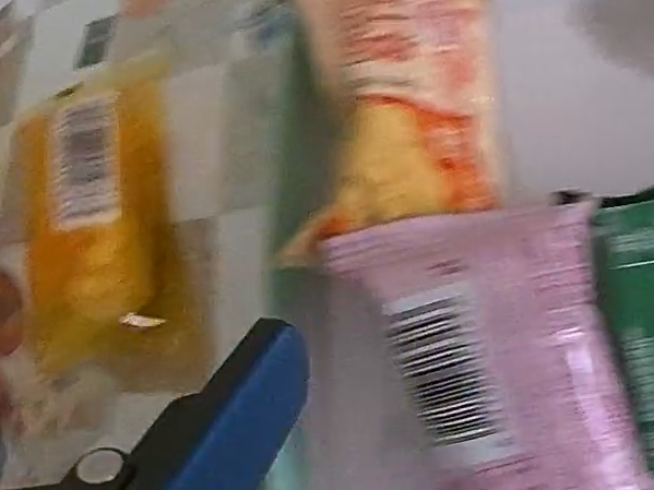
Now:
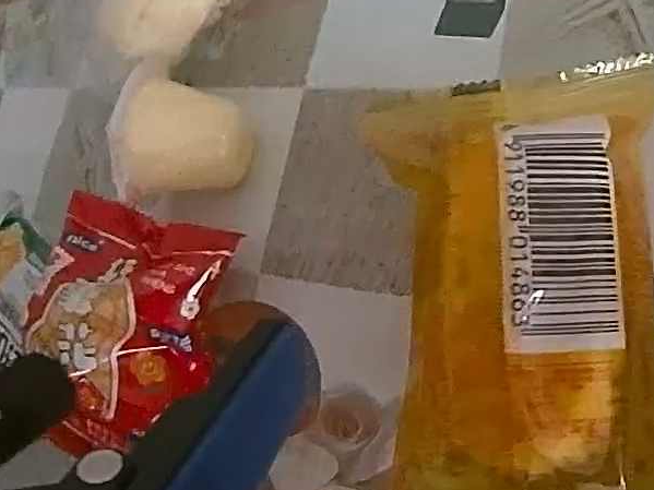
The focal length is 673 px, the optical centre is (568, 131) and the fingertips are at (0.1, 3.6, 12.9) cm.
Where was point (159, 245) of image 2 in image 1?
out of view
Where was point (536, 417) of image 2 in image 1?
[70, 270]
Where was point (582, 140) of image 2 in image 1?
[100, 102]
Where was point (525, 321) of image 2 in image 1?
[62, 213]
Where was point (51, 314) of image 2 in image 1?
out of view
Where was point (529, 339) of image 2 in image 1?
[63, 223]
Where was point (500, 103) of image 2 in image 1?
[76, 94]
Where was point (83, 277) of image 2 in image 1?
out of view
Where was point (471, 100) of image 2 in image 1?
[58, 99]
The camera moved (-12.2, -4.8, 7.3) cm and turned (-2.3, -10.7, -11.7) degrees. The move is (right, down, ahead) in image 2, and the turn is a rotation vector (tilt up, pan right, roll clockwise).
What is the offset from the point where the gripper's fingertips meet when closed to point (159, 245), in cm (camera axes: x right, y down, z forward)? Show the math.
Same point in image 1: out of view, so can't triangulate
Depth by eye ~ 16.4 cm
Right of the camera ~ -11.6 cm
Down from the camera ~ 3.2 cm
From the fingertips = (right, down, depth) - fingertips = (-11.6, 3.2, 16.4) - (0.1, 3.6, 12.9) = (-11.7, -0.4, 3.5) cm
If I closed now, would that point be between the fingertips? no
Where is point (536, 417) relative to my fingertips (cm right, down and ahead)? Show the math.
Same point in image 1: (70, 270)
Lens distortion: too large to triangulate
Depth by eye ~ 12.4 cm
Right of the camera ~ -0.6 cm
Down from the camera ~ 5.6 cm
From the fingertips = (right, down, depth) - fingertips = (-0.6, 5.6, 12.4) - (0.1, 3.6, 12.9) = (-0.7, 2.0, -0.5) cm
If I closed now, would that point be between the fingertips? maybe
